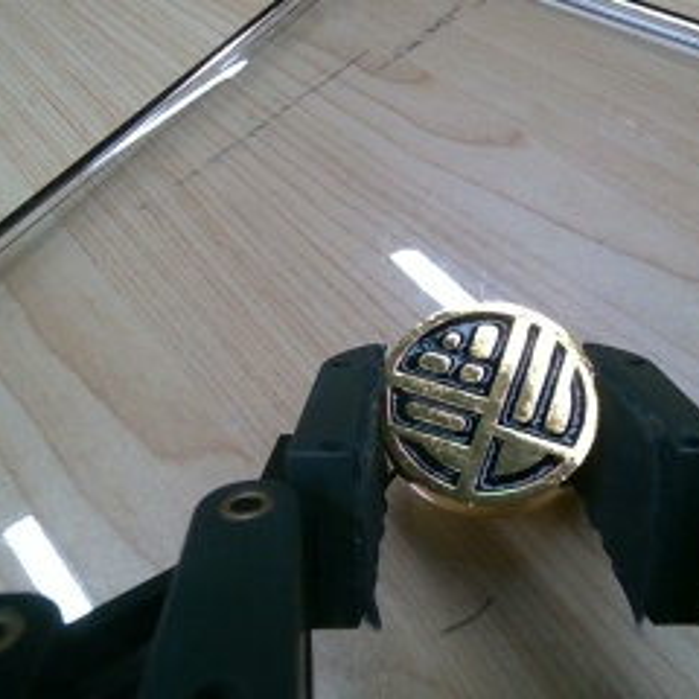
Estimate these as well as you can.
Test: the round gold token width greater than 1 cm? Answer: yes
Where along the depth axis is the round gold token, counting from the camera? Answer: Looks like 7.6 cm.
